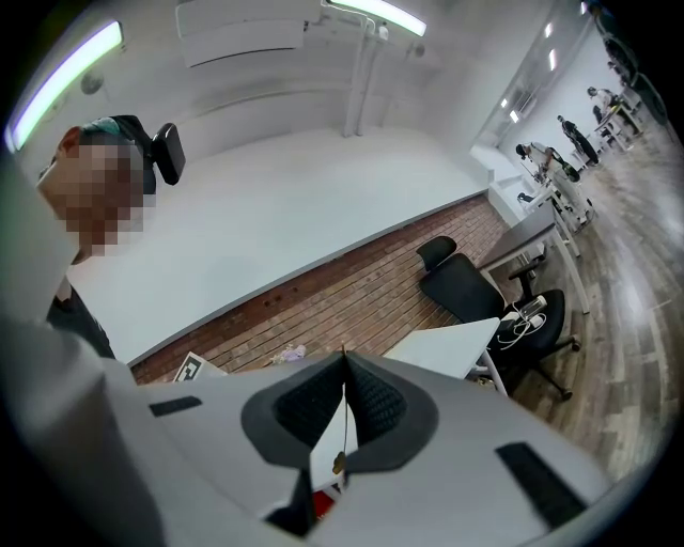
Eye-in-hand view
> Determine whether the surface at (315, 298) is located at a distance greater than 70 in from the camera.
no
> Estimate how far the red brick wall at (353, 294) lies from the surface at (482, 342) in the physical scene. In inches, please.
roughly 29.9 in
